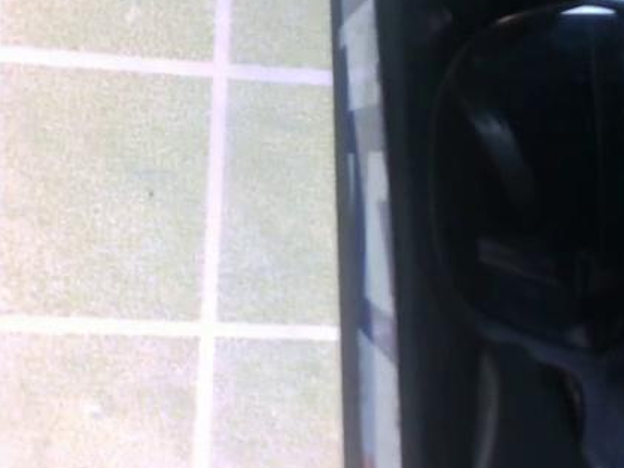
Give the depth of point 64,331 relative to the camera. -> 16.6 centimetres.
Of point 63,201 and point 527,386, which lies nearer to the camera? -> Point 527,386.
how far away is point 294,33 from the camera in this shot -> 16.6 centimetres.
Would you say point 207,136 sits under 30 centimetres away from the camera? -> Yes.
